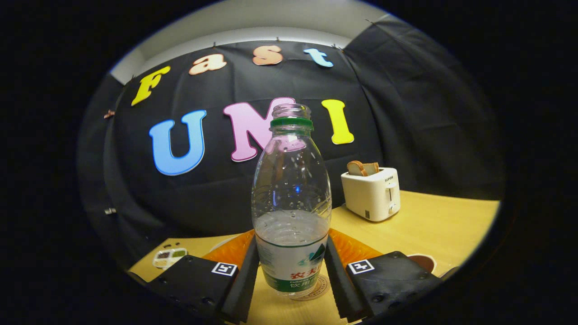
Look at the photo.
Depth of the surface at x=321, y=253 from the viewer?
9.9 cm.

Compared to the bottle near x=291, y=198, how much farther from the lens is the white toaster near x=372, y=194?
27.0 cm.

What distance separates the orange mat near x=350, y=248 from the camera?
9.3 cm.

